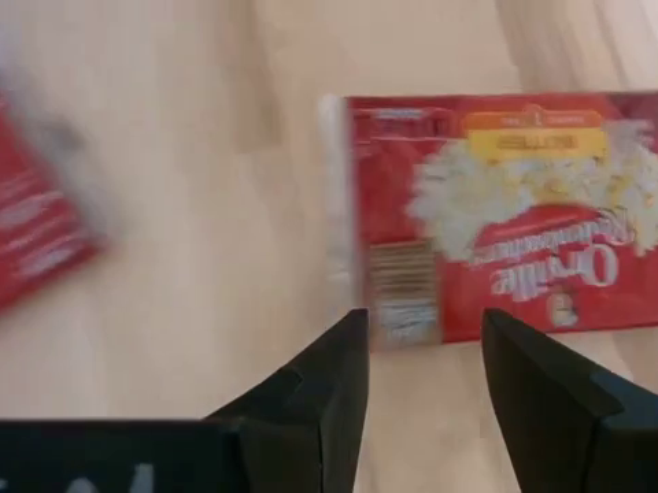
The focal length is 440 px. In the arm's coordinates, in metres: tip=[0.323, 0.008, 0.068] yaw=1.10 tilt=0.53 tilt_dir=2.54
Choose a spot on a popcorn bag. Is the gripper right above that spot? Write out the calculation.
Popcorn bag: at (25, 237)
Going straight down, the gripper lands at: (403, 323)
Error right in the picture ≈ -0.145 m
Error up in the picture ≈ 0.032 m
Picture right, in the arm's axes = (cos(yaw), sin(yaw)) = (cos(1.10), sin(1.10)) = (0.454, 0.891)
Picture up, in the arm's axes = (-sin(yaw), cos(yaw)) = (-0.891, 0.454)
Move = error right × picture right + error up × picture up = -0.145 × (0.454, 0.891) + 0.032 × (-0.891, 0.454) = (-0.094, -0.115) m
Target = tip + move = (0.323, 0.008) + (-0.094, -0.115) = (0.229, -0.107) m
Distance to move = √((-0.094)² + (-0.115)²) = 0.149 m
Lined up (within 0.02 m)? 0.149 ≥ 0.02, so no
